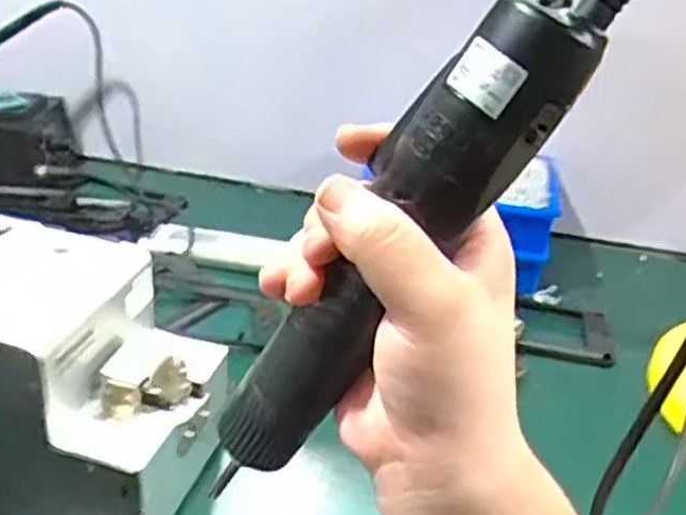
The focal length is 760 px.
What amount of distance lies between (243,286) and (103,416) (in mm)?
273

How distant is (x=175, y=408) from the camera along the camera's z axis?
1.577 feet

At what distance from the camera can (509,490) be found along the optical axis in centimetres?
25.7

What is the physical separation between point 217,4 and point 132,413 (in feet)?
2.16

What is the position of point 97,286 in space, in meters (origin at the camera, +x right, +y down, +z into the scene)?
(-0.164, 0.019, 0.510)

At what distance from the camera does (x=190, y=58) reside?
3.602 feet

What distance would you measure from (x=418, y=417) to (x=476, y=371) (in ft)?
0.08

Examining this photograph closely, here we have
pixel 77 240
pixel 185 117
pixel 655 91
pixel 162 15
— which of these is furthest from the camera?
pixel 185 117

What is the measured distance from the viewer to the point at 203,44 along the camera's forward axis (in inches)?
41.71

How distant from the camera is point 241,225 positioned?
0.98 m

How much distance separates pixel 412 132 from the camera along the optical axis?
0.25 metres

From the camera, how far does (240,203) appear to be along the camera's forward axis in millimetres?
971

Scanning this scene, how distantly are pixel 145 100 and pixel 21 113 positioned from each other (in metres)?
0.36

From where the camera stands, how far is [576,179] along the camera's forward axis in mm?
784

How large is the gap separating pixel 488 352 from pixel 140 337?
0.34 metres

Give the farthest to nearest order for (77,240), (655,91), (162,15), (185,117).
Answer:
(185,117)
(162,15)
(655,91)
(77,240)

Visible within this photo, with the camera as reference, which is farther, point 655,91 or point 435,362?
point 655,91

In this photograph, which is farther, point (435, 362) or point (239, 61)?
point (239, 61)

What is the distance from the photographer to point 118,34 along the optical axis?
111.2 centimetres

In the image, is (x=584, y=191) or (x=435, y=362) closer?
(x=435, y=362)

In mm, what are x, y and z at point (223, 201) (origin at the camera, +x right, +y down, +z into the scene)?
(-152, -71, 964)

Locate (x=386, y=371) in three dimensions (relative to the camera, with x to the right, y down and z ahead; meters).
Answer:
(0.014, 0.037, 0.248)

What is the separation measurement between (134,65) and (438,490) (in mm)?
1026
